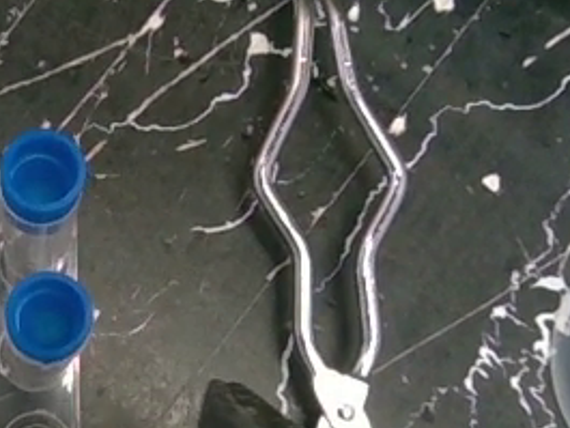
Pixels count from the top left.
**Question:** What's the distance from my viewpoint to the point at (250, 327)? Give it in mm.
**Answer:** 225 mm

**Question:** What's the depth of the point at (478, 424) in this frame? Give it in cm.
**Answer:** 23.3 cm

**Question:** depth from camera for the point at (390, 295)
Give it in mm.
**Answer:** 235 mm

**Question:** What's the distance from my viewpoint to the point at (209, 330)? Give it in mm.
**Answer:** 222 mm

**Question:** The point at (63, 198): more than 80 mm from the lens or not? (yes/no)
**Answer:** yes

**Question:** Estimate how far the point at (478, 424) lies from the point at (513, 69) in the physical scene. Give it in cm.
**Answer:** 8.9 cm

